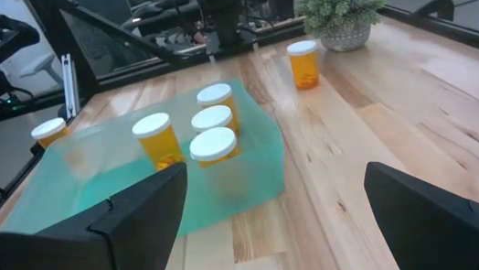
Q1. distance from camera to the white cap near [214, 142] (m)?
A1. 0.273 m

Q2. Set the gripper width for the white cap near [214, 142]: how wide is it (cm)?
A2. 4.4 cm

